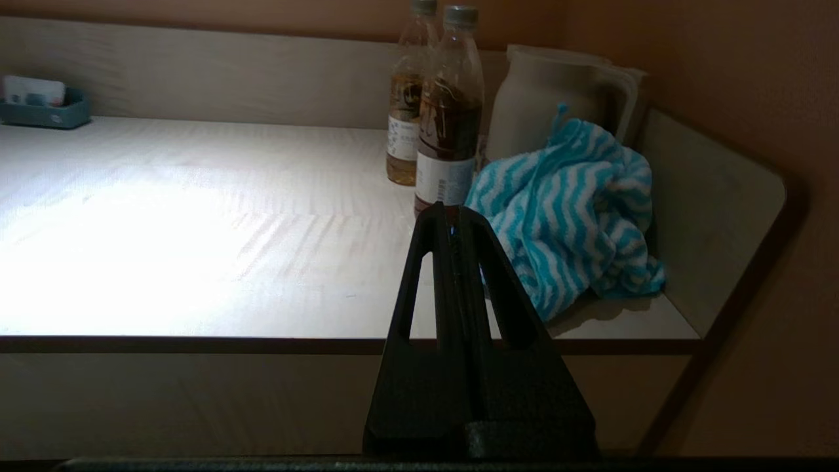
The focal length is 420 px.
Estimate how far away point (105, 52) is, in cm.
69.1
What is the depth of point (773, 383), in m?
0.33
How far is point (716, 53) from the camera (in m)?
0.38
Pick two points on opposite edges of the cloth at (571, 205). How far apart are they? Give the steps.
Physical size ≈ 17.0 cm
Edge pixels: (535, 151), (631, 296)
Size in the image = √((631 − 535)² + (296 − 151)²) = 174 px
